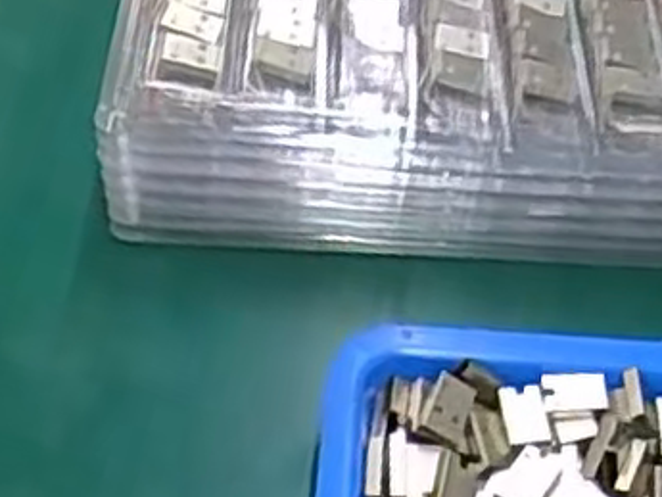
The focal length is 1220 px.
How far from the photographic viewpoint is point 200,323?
0.391m

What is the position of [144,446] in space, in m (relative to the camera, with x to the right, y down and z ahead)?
(-0.053, 0.057, 0.364)

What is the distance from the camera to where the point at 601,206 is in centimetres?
38.0

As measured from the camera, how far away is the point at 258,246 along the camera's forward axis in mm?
400

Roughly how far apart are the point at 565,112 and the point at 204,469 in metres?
0.153

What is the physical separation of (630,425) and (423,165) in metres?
0.099

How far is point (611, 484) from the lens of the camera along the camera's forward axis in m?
0.335

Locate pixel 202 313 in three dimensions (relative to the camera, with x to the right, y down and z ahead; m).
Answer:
(-0.040, 0.020, 0.393)

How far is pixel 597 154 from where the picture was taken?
37.2cm

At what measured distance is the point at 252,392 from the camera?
375 millimetres

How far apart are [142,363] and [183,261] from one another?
0.127 feet

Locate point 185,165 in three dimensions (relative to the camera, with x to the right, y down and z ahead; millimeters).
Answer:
(-44, -25, 380)

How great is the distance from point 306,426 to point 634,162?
12.8cm

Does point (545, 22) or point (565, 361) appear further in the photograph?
point (545, 22)

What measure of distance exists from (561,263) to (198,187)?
0.121 metres

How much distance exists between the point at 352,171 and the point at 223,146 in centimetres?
3.9

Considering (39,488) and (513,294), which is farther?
(513,294)

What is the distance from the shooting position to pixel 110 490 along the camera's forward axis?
35.5 centimetres

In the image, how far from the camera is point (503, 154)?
36.6 cm

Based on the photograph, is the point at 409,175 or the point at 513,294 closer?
the point at 409,175

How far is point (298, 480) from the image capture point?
353 millimetres
